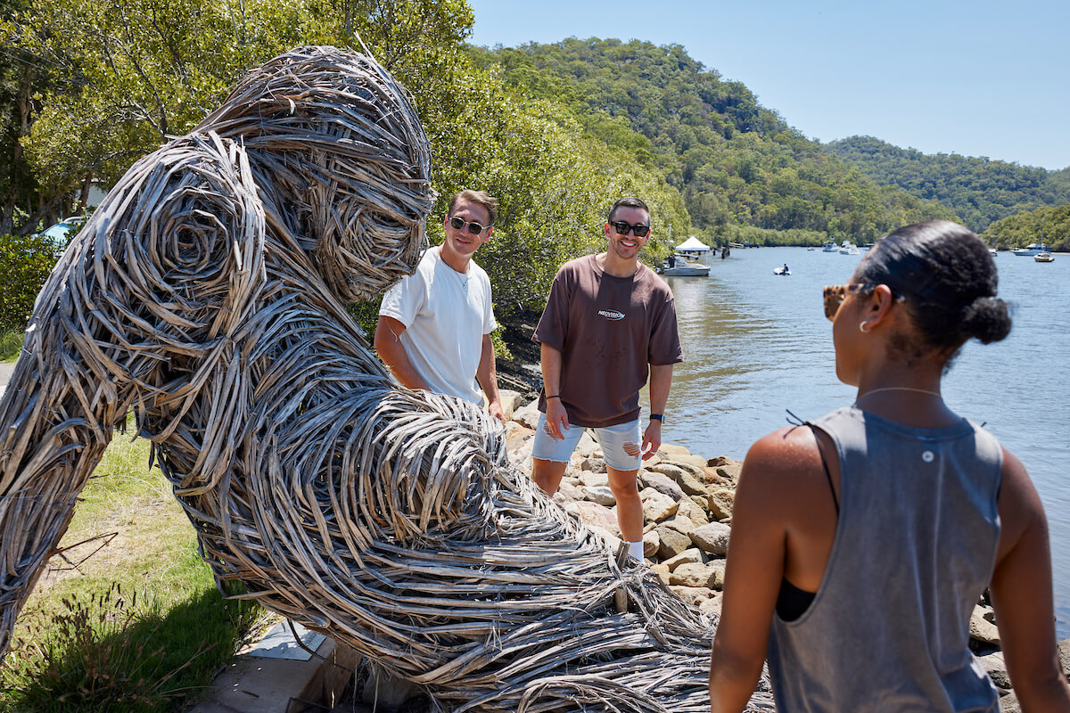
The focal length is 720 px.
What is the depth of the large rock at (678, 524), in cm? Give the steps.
Edges: (664, 520), (695, 527)
Physical size ≈ 31.7 cm
Size in the image = √((695 − 664)² + (527 − 520)²) = 32 px
Depth = focal length × physical size ÷ size in the image = 720 × 31.7 ÷ 32 = 713.2 cm
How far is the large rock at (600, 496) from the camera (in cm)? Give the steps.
Edges: (584, 497), (615, 497)
Physical size ≈ 30.1 cm
Size in the image = 615 − 584 = 31 px
Depth = focal length × physical size ÷ size in the image = 720 × 30.1 ÷ 31 = 699.1 cm
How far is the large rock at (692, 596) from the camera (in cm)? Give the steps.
Edges: (669, 588), (715, 591)
Physical size ≈ 36.7 cm
Size in the image = √((715 − 669)² + (591 − 588)²) = 46 px
Depth = focal length × physical size ÷ size in the image = 720 × 36.7 ÷ 46 = 574.4 cm
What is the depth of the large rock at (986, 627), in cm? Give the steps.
Edges: (985, 607), (985, 643)
Physical size ≈ 28.3 cm
Size in the image = 643 − 607 = 36 px
Depth = focal length × physical size ÷ size in the image = 720 × 28.3 ÷ 36 = 566.0 cm
